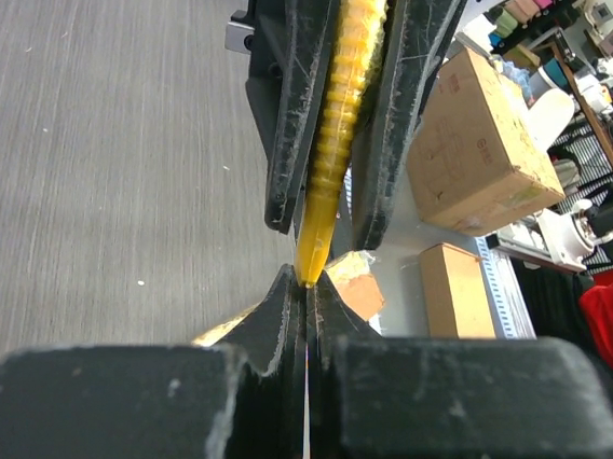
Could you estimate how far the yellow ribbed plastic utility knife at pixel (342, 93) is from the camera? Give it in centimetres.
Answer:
It's 9.5 centimetres away.
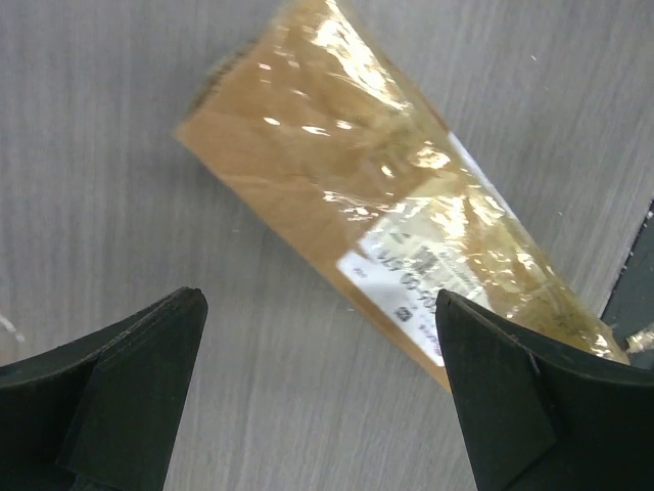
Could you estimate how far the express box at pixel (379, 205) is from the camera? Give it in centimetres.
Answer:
It's 16.6 centimetres away.
